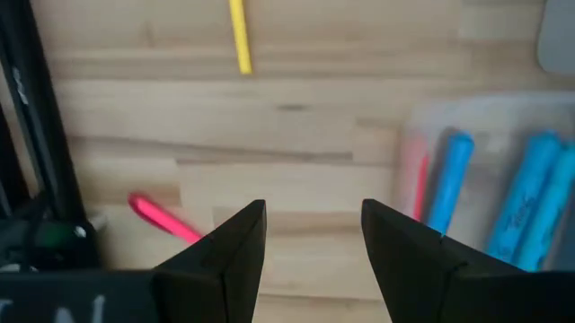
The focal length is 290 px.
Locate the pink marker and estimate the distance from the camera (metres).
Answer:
(163, 218), 0.266 metres

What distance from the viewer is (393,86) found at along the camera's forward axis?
8.57 inches

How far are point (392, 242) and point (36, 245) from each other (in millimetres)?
310

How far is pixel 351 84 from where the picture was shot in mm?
219

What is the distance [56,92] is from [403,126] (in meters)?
0.29

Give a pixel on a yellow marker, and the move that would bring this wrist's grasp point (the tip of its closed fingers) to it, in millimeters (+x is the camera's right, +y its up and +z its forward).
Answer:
(240, 37), offset (-46, 111, 100)

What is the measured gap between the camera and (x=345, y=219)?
0.25 m

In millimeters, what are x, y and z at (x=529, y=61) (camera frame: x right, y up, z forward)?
(171, 73, 205)

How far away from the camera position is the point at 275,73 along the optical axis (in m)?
0.22

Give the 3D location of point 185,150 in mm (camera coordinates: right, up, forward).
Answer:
(-89, 12, 247)

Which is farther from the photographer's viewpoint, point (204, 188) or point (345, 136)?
point (204, 188)

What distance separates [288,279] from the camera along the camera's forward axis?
0.913ft

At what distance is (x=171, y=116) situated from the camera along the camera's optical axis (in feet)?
0.78

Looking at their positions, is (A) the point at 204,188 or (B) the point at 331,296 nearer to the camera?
(A) the point at 204,188

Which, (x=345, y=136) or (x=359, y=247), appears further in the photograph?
(x=359, y=247)

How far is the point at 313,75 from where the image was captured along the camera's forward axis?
21.9cm

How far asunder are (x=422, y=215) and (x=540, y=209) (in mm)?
81

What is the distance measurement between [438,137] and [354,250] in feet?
0.40

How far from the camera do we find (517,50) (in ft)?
0.67
